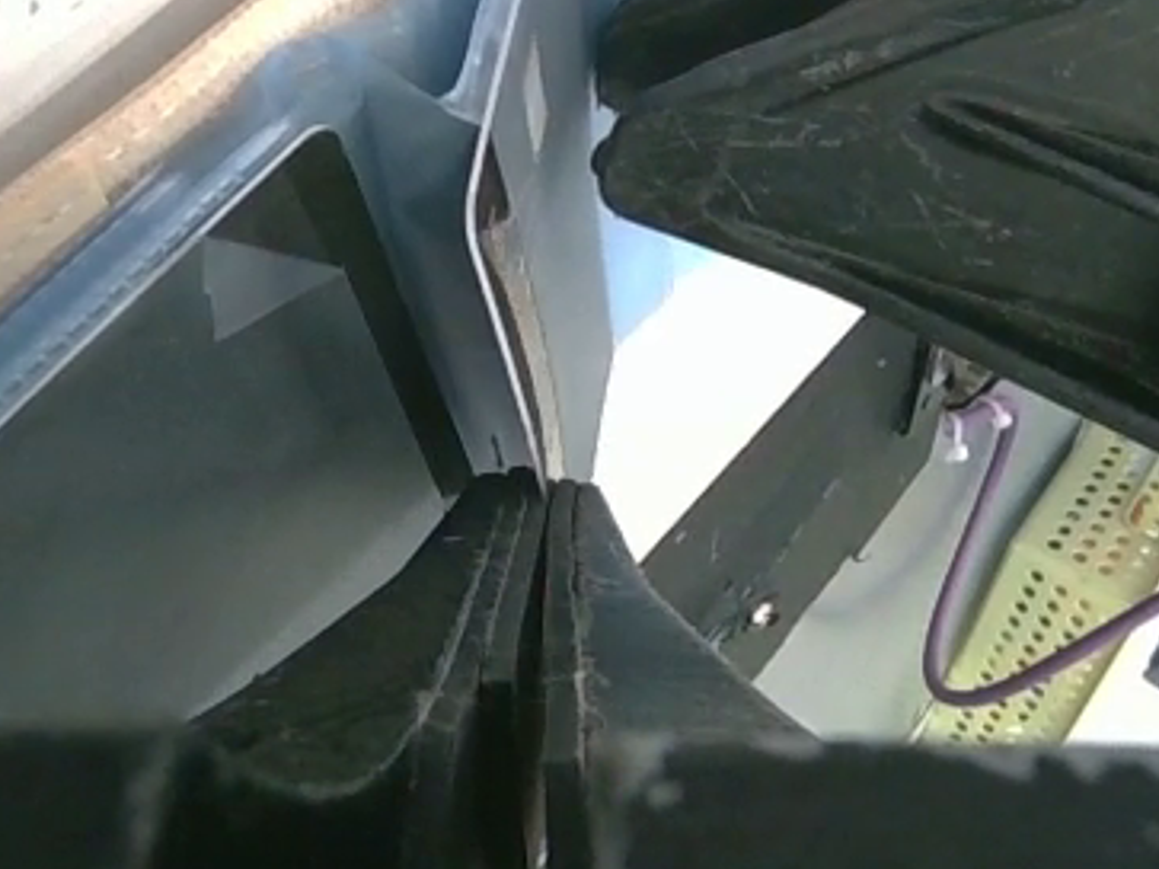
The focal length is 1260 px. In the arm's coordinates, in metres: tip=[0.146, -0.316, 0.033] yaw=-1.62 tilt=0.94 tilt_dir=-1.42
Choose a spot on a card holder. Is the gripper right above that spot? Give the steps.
Card holder: pixel (368, 289)
Going straight down, the gripper lands at: (446, 434)
Error right in the picture: about -0.007 m
Error up in the picture: about 0.027 m
Picture right, in the arm's axes = (cos(yaw), sin(yaw)) = (cos(-1.62), sin(-1.62)) = (-0.049, -0.999)
Picture up, in the arm's axes = (-sin(yaw), cos(yaw)) = (0.999, -0.049)
Move = error right * picture right + error up * picture up = -0.007 * (-0.049, -0.999) + 0.027 * (0.999, -0.049) = (0.027, 0.006) m
New position = tip + move = (0.146, -0.316) + (0.027, 0.006) = (0.173, -0.310) m
Length of the move = sqrt(0.027^2 + 0.006^2) = 0.028 m
Lined up (within 0.02 m)? 0.028 >= 0.02, so no
